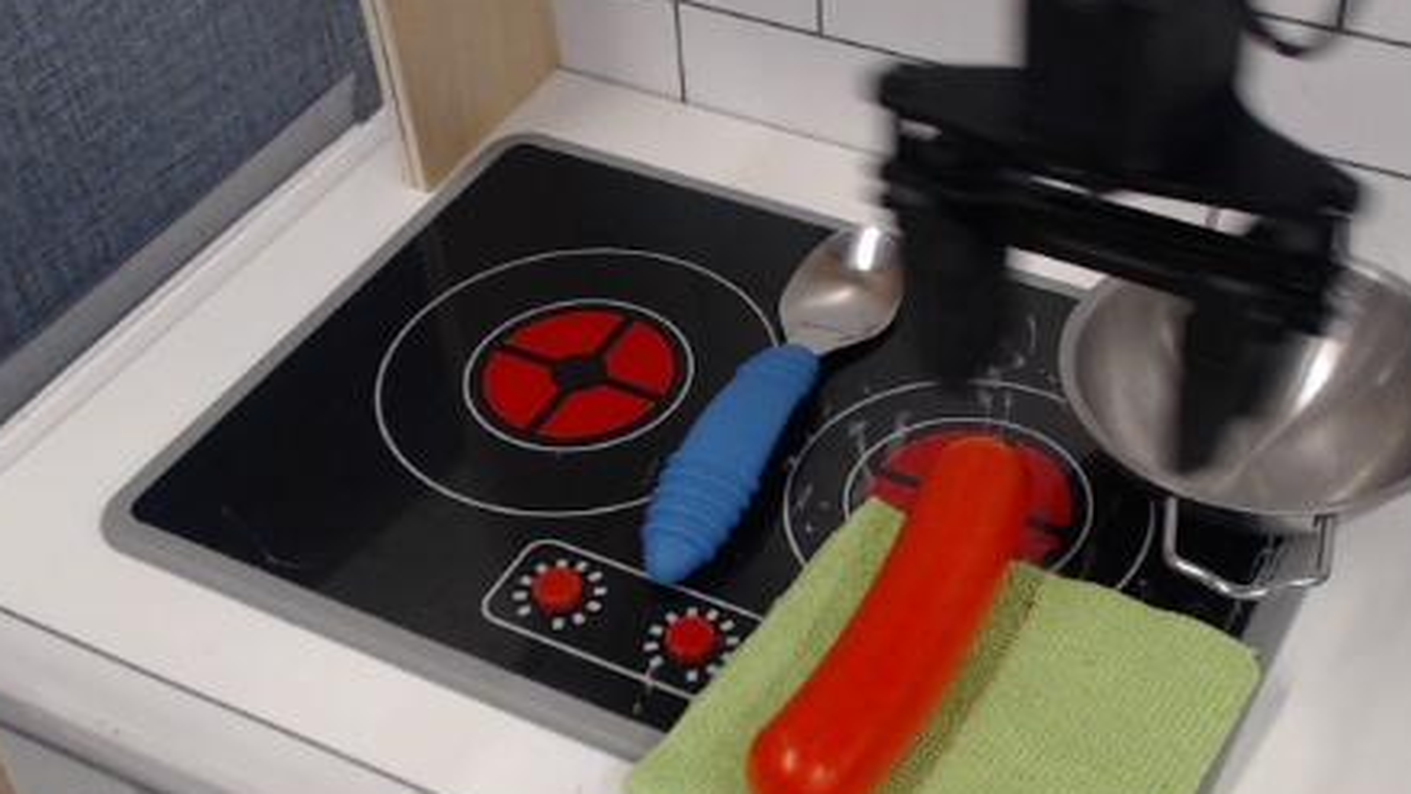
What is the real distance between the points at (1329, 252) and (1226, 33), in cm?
4.8
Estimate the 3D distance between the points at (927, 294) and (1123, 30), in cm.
7.9
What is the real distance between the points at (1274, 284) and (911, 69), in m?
0.087
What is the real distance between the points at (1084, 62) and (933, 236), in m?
0.055
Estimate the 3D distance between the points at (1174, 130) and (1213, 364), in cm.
4.5
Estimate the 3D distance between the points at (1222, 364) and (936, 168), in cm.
7.0
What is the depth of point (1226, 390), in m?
0.376
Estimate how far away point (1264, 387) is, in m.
0.401
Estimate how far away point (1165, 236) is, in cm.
37.8
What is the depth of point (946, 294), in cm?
40.1
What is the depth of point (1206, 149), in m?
0.366
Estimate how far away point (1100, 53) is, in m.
0.348
